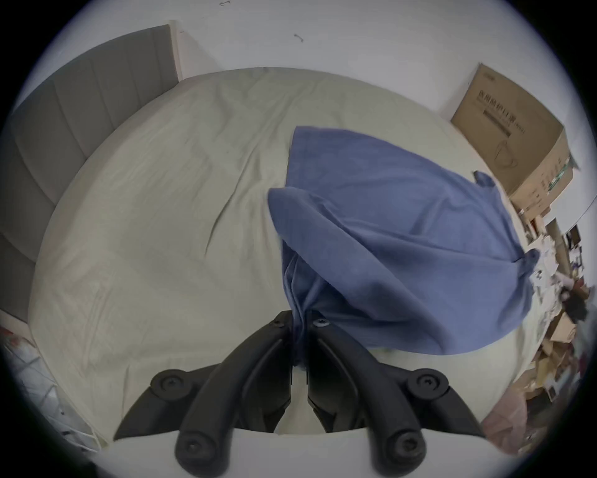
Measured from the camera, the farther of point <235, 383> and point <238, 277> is point <238, 277>.
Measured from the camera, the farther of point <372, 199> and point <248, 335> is point <372, 199>.
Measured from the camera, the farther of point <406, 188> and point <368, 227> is point <406, 188>.
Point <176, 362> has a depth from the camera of 98 mm.
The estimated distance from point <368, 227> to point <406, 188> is 108 mm.
